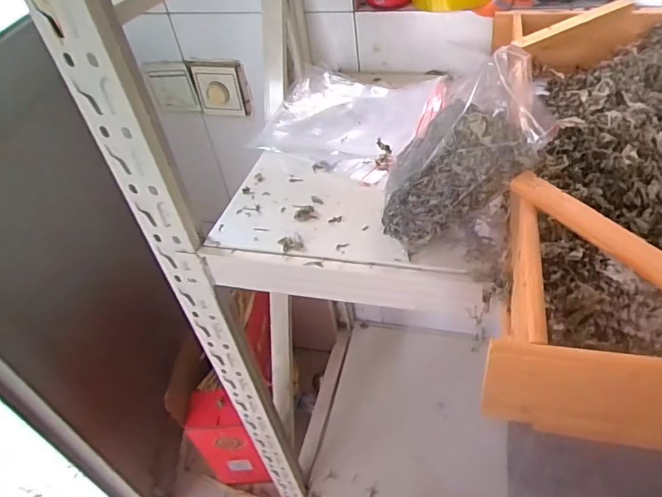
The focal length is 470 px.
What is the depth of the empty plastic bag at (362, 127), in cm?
60.4
